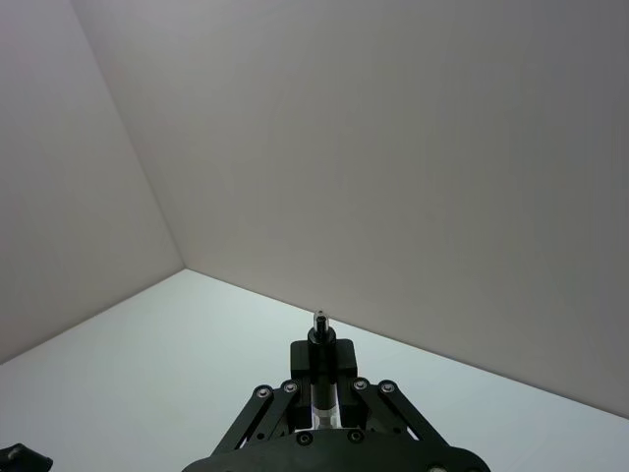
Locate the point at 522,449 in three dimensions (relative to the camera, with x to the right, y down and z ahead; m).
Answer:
(0.184, 0.187, 0.336)

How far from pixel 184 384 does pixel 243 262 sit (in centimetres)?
25.5

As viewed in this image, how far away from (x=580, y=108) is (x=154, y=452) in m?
0.562

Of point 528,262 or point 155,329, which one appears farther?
point 155,329

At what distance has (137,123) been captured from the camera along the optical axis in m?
0.823

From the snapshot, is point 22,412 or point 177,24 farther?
point 22,412

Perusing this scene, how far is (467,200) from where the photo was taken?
35.2cm

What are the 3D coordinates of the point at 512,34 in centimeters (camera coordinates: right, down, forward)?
(14.1, -14.1, 26.9)

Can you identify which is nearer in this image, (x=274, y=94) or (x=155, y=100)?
(x=274, y=94)

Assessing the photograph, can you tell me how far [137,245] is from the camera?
0.901 metres

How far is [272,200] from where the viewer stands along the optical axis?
584 mm

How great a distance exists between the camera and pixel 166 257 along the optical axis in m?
0.951

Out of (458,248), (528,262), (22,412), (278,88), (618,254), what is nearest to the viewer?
(618,254)

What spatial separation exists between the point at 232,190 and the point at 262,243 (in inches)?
4.07

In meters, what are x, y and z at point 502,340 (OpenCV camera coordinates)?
(0.195, 0.106, 0.393)

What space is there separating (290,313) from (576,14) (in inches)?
20.90

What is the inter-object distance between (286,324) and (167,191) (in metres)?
0.450

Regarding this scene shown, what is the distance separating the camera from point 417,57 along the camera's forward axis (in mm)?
326

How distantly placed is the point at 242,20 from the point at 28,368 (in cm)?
78.0

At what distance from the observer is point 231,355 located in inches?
23.57

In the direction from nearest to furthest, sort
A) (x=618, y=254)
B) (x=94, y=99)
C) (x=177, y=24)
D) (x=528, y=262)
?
(x=618, y=254) → (x=528, y=262) → (x=177, y=24) → (x=94, y=99)

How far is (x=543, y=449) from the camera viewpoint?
0.331 metres

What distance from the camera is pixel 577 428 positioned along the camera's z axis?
339 millimetres
